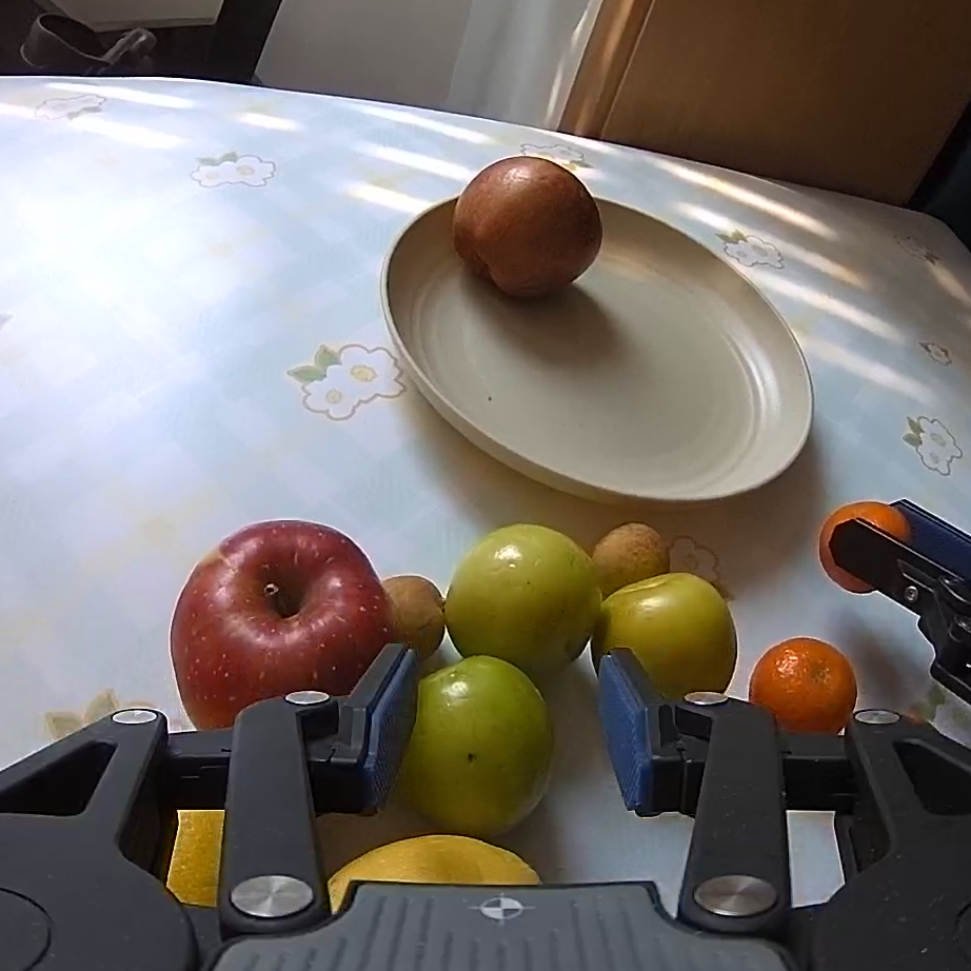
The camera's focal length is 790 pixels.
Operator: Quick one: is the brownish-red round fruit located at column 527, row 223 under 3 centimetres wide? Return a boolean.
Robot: False
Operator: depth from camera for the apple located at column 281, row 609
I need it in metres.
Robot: Its depth is about 0.185 metres.
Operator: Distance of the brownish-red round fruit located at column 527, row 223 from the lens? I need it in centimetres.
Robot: Somewhere near 31.9 centimetres.
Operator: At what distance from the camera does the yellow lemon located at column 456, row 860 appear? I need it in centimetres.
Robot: Maybe 16.4 centimetres.
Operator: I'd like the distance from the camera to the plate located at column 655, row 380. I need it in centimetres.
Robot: I'd estimate 34.7 centimetres.
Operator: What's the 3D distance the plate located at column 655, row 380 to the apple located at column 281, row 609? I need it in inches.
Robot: My estimate is 8.5 inches.
